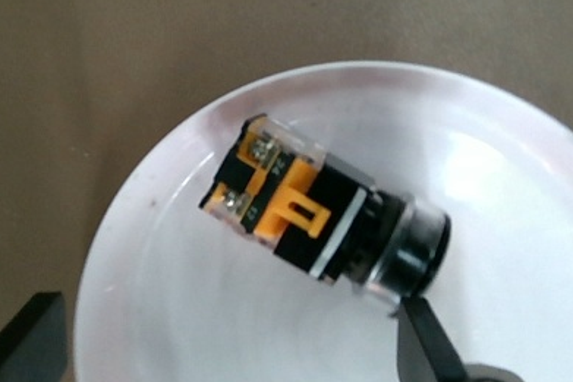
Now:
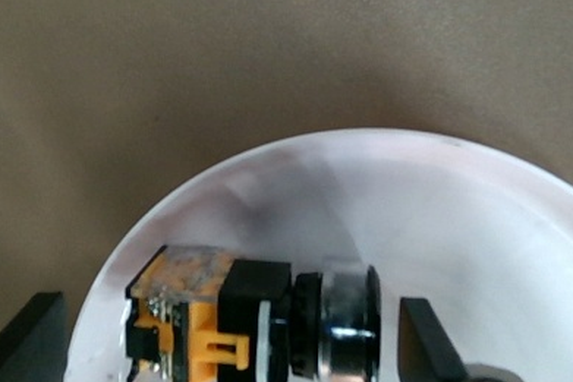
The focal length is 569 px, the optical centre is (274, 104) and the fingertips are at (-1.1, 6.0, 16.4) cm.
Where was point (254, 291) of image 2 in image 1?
[353, 176]
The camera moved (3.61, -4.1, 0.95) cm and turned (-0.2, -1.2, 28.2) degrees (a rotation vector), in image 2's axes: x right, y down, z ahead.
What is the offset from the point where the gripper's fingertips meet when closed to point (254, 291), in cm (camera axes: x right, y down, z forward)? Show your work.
In image 1: (353, 176)
Lens distortion: small
Corrected for the turn = (353, 176) rotated by (0.2, 1.2, -28.2) degrees = (389, 125)
Disparity in y = 125 - 291 = -166 px
Pixels from centre = 125 - 104 = 21 px
Depth = (focal length * move down - pixels from centre * move ahead) / disparity = (569 * (-4.1) - 21 * 0.95) / (-166) = (-2332.9 - 19.95) / (-166) = -2352.85 / (-166) = 14.2 cm
Right of the camera = (x - centre x) * depth / focal length = (254 - 274) * 14.2 / 569 = -0.5 cm
Down from the camera = (y - centre y) * depth / focal length = (291 - 104) * 14.2 / 569 = 4.7 cm
Offset = (right, down, depth) - fingertips = (-0.5, 4.7, 14.2) - (-1.1, 6.0, 16.4) = (0.6, -1.3, -2.2) cm
Between the fingers? maybe
